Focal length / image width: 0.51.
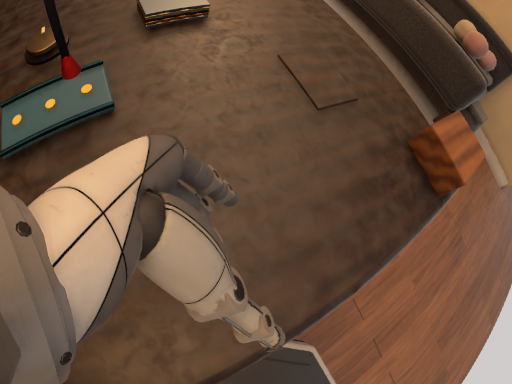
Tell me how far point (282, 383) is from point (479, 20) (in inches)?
130.89

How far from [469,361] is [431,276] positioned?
3.116 ft

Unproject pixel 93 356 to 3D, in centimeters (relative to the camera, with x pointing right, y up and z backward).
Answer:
(-21.1, -21.3, -24.5)

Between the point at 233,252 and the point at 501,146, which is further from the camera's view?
the point at 501,146

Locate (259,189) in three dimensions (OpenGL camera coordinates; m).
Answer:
(0.005, 0.004, -0.391)

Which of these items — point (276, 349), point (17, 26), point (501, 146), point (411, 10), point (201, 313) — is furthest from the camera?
point (501, 146)

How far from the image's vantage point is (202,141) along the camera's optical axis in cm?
39.4

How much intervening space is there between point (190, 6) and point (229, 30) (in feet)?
0.348

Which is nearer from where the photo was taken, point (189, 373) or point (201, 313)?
point (201, 313)

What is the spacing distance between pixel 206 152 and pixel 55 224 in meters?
0.348

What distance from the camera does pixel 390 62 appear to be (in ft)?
6.965

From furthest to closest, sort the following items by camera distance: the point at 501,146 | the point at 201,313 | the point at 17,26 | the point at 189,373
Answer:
the point at 501,146
the point at 17,26
the point at 189,373
the point at 201,313

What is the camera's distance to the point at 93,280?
5.2 cm

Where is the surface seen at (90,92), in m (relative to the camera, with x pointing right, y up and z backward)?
(-0.277, 0.167, -0.355)

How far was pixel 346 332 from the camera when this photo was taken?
1.138 meters

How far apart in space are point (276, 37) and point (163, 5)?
0.271m

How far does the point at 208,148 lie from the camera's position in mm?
393

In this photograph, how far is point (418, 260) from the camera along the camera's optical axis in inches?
55.60

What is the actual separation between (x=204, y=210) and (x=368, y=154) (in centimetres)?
41.0

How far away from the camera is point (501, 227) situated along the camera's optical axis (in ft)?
6.220

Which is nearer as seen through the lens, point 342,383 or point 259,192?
point 259,192

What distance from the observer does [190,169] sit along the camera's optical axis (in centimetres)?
14.9

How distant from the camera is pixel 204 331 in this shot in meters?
0.300
